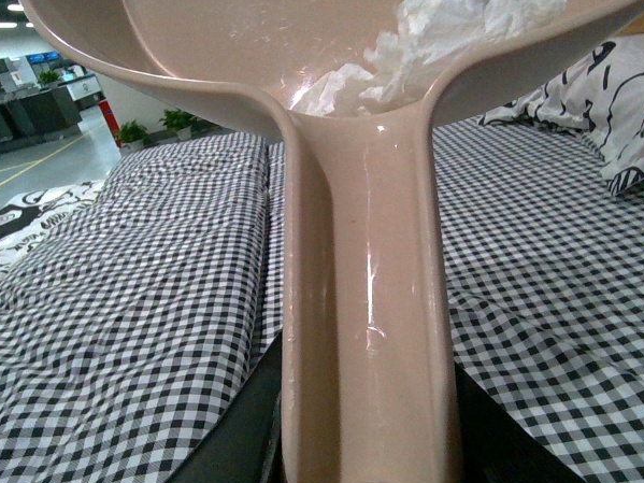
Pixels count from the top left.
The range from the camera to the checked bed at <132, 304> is 24.4 inches.
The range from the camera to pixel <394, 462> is 2.8 inches.
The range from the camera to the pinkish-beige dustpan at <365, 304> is 3.4 inches.
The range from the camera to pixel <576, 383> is 3.5 inches.
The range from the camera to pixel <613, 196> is 29.6 inches.
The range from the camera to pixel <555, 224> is 28.3 inches.
